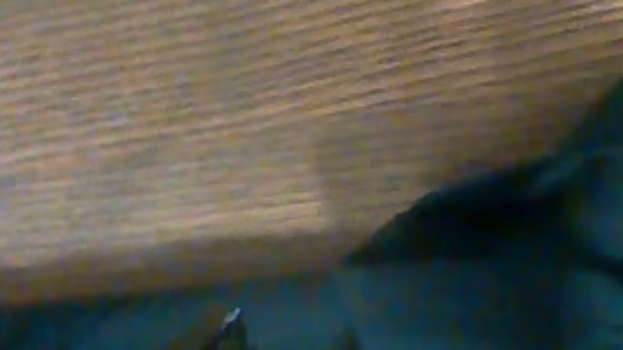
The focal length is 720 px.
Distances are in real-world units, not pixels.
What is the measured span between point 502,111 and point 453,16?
0.022 meters

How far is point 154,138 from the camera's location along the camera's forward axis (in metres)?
0.168

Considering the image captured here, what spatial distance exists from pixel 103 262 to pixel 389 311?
0.072m

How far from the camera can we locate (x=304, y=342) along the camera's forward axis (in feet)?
0.522

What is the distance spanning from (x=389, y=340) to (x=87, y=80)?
90mm

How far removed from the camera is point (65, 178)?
0.573 ft

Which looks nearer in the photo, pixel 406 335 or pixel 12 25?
pixel 406 335

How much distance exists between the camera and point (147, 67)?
0.167 meters

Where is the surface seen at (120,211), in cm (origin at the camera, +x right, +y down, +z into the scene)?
(-4.1, 0.7, 17.2)

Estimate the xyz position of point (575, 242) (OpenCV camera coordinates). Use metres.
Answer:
(0.047, 0.012, 0.124)

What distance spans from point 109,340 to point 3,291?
29 mm

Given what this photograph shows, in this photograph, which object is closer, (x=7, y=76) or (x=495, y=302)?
(x=495, y=302)

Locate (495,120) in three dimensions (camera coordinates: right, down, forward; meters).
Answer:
(0.038, -0.011, 0.146)

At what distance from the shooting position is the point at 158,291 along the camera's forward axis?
171 millimetres

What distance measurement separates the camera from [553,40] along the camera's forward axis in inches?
5.53

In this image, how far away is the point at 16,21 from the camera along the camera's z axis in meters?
0.175

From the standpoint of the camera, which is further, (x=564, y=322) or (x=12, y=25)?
(x=12, y=25)

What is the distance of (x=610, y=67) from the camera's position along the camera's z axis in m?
0.138

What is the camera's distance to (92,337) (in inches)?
6.84

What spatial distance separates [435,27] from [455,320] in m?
0.059

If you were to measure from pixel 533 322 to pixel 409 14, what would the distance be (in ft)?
0.218

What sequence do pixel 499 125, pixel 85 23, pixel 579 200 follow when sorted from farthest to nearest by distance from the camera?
1. pixel 85 23
2. pixel 499 125
3. pixel 579 200

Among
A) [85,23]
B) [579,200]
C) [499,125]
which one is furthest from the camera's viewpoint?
[85,23]
